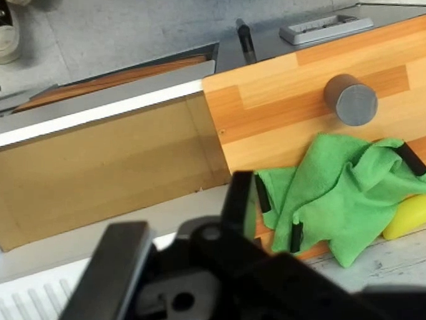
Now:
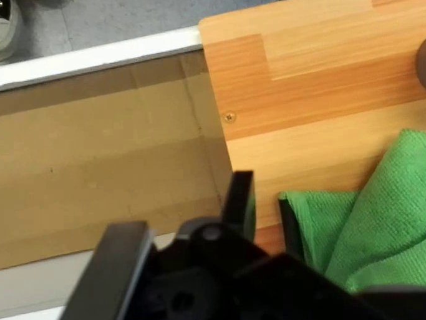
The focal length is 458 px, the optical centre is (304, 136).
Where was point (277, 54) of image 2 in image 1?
[246, 95]
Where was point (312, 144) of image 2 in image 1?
[270, 142]
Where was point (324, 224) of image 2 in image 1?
[279, 185]
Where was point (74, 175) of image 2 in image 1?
[117, 165]
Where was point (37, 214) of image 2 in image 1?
[93, 192]
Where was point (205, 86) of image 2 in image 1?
[202, 108]
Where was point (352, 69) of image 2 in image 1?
[289, 100]
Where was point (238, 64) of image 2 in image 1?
[224, 102]
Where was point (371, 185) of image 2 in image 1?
[303, 164]
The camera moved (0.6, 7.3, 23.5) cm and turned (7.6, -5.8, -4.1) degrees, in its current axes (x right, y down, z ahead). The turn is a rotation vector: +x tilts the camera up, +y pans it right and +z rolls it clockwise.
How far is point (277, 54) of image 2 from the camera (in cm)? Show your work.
Same point in image 1: (246, 95)
Lens distortion: small
Without the rotation = (246, 95) rotated by (-7.6, 5.8, 4.1) degrees = (294, 154)
Parallax in y = 154 - 54 = 100 px
Pixels from centre = 154 - 136 = 18 px
Depth = (focal length * move down - pixels from centre * move ahead) / parallax = (458 * 7.3 - 18 * 23.5) / 100 = (3343.4 - 423) / 100 = 2920.4 / 100 = 29.2 cm
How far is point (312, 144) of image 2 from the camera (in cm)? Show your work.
Same point in image 1: (270, 142)
Lens distortion: small
Without the rotation = (270, 142) rotated by (-7.6, 5.8, 4.1) degrees = (314, 202)
Parallax in y = 202 - 144 = 58 px
Pixels from centre = 202 - 136 = 66 px
Depth = (focal length * move down - pixels from centre * move ahead) / parallax = (458 * 7.3 - 66 * 23.5) / 58 = (3343.4 - 1551) / 58 = 1792.4 / 58 = 30.9 cm
